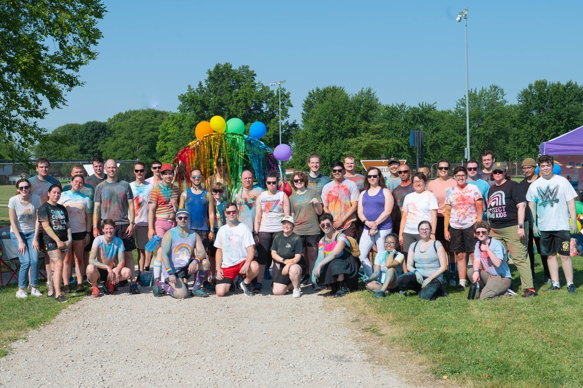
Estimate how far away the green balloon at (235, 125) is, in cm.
956.2
